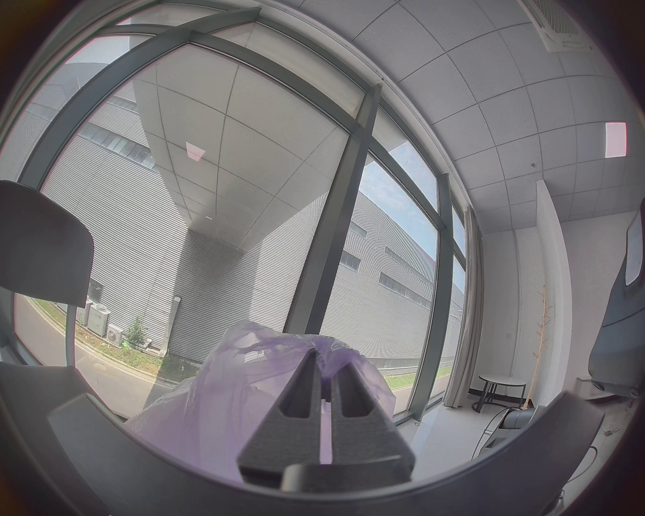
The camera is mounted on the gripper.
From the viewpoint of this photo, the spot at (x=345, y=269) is 91.8 cm away.
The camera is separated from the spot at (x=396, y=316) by 116.0 cm.
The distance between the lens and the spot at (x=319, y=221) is 86.1 cm.
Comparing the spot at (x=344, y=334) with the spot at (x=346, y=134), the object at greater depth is the spot at (x=346, y=134).
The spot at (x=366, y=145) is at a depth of 93.9 cm.
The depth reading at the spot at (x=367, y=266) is 101.5 cm.
